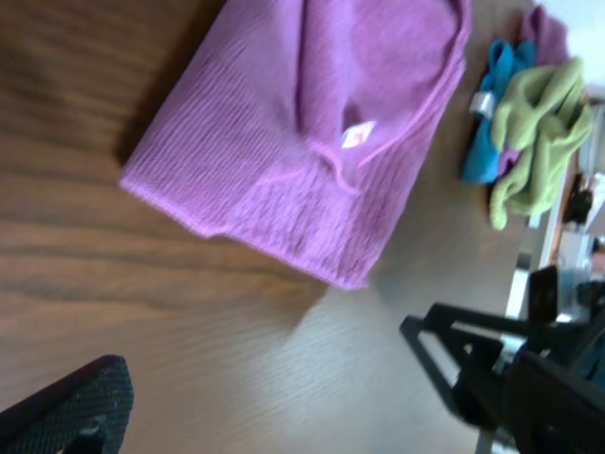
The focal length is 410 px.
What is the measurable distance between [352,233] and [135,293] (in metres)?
0.154

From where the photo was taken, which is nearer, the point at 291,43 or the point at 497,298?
the point at 291,43

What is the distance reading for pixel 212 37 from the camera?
17.0cm

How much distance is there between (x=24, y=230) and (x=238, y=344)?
13.0 cm

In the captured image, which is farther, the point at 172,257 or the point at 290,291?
the point at 290,291

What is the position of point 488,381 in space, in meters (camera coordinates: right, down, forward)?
(0.106, 0.088, 0.229)

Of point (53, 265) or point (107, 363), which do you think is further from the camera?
point (53, 265)

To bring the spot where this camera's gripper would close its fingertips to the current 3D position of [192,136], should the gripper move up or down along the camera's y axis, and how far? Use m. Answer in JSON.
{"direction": "up", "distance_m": 0.069}

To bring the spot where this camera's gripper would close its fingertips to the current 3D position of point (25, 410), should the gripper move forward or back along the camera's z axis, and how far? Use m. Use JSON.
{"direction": "back", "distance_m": 0.026}

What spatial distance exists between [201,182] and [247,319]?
4.11 inches

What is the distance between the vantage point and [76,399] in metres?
0.077

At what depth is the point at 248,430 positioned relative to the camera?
0.853ft

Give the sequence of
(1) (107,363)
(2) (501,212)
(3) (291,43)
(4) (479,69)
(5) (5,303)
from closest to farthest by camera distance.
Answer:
(1) (107,363) → (5) (5,303) → (3) (291,43) → (4) (479,69) → (2) (501,212)

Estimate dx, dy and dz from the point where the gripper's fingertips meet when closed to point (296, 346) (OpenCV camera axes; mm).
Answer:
(-5, 48, 186)

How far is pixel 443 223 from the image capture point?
443mm

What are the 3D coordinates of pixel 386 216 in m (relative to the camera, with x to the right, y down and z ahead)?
(0.061, -0.008, 0.296)

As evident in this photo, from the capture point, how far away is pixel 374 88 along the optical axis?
259mm

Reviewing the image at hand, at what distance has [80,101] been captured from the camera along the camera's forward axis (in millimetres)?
149

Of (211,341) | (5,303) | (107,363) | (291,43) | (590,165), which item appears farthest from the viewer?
(590,165)

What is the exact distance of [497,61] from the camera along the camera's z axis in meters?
0.446

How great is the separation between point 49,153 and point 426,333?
0.885ft

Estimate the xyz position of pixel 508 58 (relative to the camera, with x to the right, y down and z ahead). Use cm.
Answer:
(22.9, -18.7, 44.7)

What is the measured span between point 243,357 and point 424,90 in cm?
20.5

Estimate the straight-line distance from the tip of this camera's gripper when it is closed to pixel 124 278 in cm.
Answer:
11.2

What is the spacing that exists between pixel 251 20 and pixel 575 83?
0.425 metres

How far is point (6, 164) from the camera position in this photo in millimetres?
136

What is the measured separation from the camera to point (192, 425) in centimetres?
22.1
